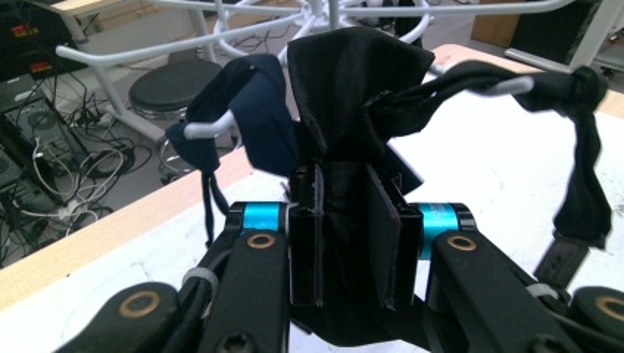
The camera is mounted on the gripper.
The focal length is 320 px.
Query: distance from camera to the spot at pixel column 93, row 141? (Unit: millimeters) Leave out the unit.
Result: 1528
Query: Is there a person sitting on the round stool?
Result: No, the stool is empty.
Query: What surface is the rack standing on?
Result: A white tabletop with a wooden edge
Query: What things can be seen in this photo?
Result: There is a black gripper, dark fabric items with straps, a white rack with curved arms, a round black stool, and a tangle of cables.
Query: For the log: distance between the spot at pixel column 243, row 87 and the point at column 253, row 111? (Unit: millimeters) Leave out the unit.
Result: 11
